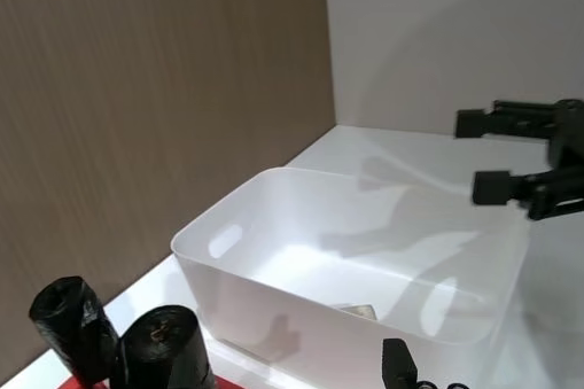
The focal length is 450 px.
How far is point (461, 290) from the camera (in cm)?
46.9
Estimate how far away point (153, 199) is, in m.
0.59
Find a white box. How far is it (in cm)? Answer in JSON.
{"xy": [301, 244], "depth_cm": 58.4}
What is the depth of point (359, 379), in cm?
36.7
